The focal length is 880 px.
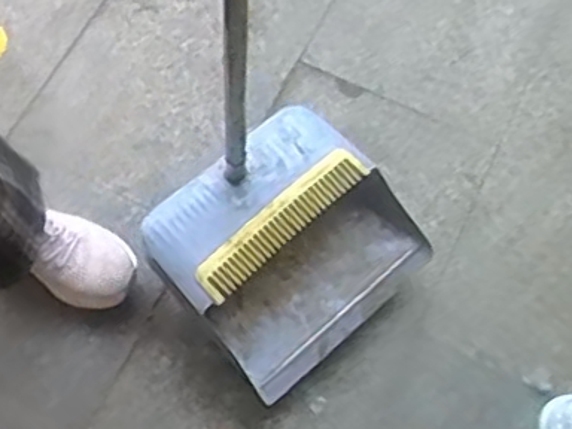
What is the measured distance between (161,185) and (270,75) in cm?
24.9

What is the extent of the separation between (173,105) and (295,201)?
11.86 inches

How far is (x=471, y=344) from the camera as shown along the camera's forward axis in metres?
1.16

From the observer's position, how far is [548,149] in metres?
1.26

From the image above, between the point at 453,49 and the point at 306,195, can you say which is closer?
the point at 306,195

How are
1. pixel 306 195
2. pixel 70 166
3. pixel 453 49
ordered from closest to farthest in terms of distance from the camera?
pixel 306 195
pixel 70 166
pixel 453 49

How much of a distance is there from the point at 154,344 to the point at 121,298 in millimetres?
74

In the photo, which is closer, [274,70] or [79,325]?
[79,325]

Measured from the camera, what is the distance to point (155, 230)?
100.9 centimetres

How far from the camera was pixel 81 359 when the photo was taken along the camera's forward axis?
43.34 inches

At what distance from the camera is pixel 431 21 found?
1.34m

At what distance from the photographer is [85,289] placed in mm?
1054

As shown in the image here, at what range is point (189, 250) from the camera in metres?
1.00

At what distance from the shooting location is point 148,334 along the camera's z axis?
43.41 inches

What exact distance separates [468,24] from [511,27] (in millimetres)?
70

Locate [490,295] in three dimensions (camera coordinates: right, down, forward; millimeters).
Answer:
(265, 106, 1187)

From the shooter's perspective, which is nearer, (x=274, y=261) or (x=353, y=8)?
(x=274, y=261)

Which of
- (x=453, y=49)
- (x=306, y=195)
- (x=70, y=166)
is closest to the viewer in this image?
(x=306, y=195)

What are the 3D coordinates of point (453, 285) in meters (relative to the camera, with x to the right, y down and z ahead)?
(0.217, 0.093, 1.184)

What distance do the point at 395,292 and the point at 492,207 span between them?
0.652ft

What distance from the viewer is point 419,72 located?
1.32 metres

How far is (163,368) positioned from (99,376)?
8.2 cm

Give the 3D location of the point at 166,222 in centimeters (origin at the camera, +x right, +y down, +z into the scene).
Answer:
(-13.9, 1.0, 101.2)
